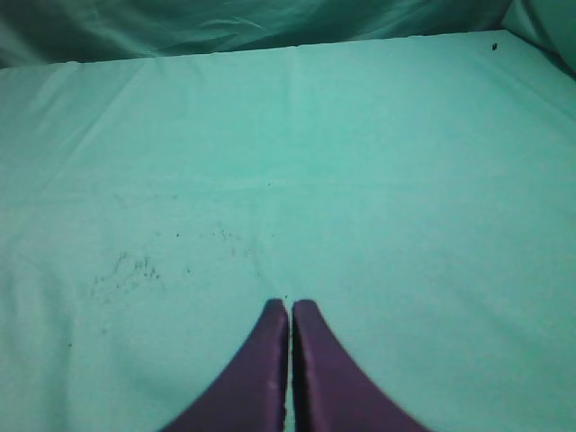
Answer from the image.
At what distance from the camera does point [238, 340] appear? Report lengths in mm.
around 277 millimetres
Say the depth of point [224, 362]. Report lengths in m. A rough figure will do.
around 0.27 metres
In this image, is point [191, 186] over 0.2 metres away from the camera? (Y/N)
Y
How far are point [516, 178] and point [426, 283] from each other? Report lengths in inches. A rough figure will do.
around 6 inches
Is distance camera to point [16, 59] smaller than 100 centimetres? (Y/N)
Y
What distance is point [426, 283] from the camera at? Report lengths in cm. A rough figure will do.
around 30 centimetres
